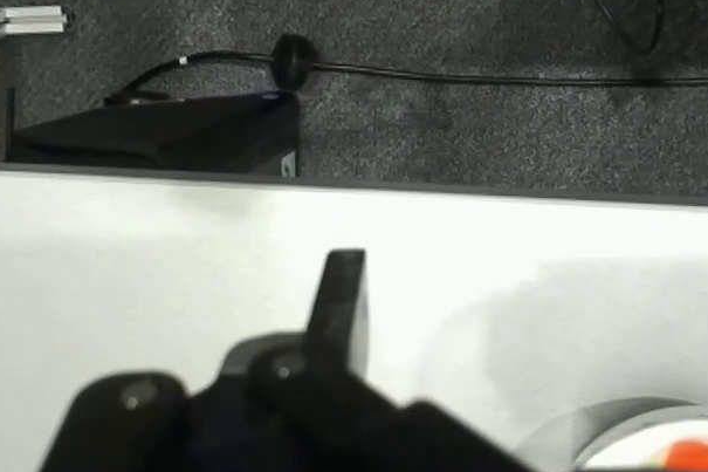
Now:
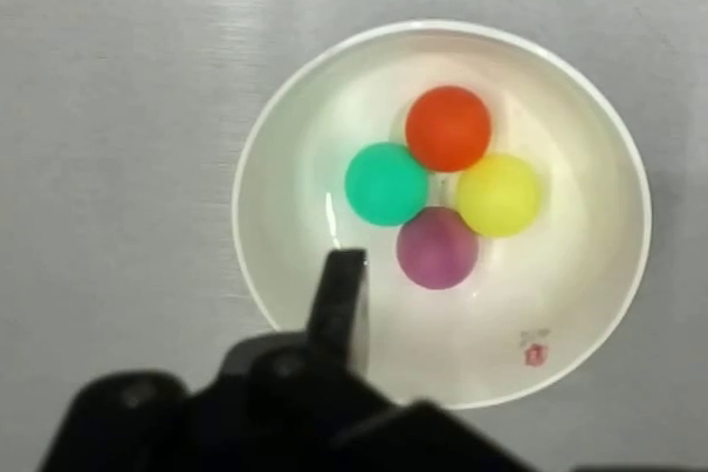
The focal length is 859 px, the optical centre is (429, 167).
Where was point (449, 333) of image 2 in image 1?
out of view
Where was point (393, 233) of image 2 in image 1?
out of view
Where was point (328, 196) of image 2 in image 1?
out of view
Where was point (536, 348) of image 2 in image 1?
out of view
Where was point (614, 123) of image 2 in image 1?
out of view
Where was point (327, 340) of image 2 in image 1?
on the gripper
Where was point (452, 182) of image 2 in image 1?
out of view
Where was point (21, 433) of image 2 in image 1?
out of view
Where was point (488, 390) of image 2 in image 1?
out of view
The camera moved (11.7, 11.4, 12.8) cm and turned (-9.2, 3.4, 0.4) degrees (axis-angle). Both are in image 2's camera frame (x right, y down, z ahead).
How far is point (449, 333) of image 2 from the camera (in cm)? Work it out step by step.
Match in image 1: out of view, so can't triangulate
Depth by eye ≈ 42.0 cm
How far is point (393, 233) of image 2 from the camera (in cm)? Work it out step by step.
Match in image 1: out of view, so can't triangulate
Depth by eye ≈ 42.1 cm
